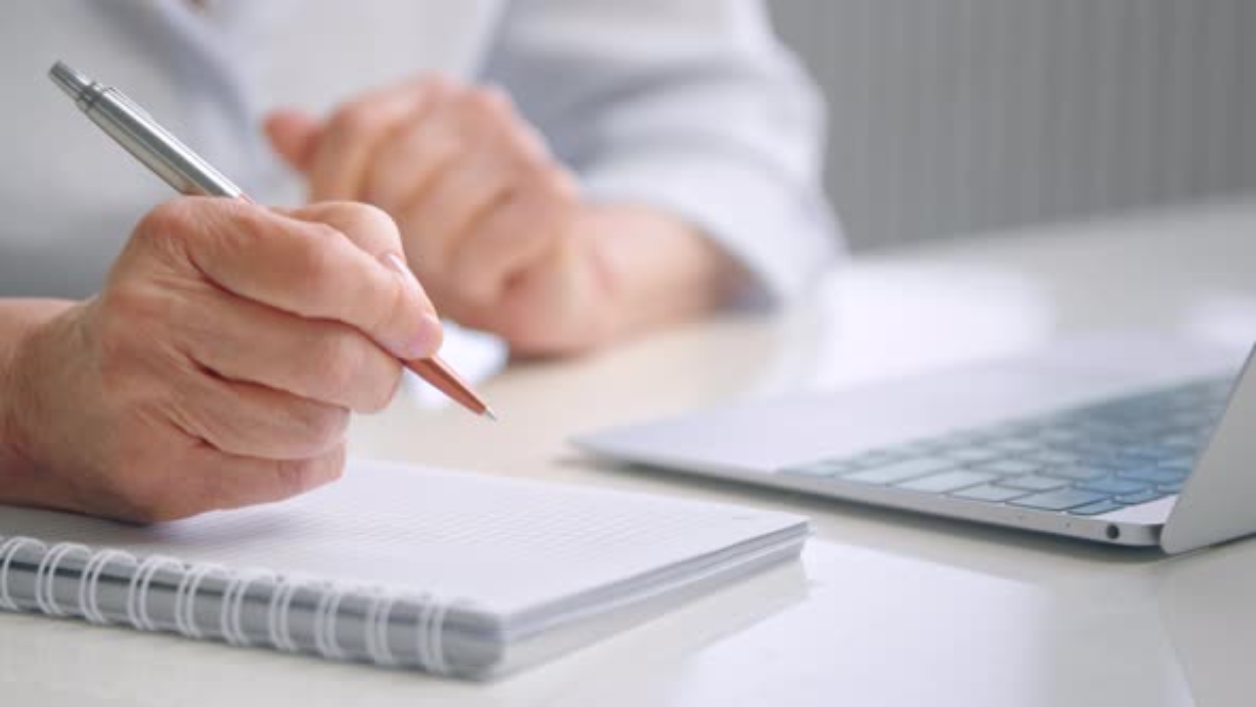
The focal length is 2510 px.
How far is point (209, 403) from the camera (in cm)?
56.4
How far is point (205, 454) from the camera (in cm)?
57.4
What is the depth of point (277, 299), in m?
0.555
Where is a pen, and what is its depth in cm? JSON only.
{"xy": [203, 182], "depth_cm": 59.7}
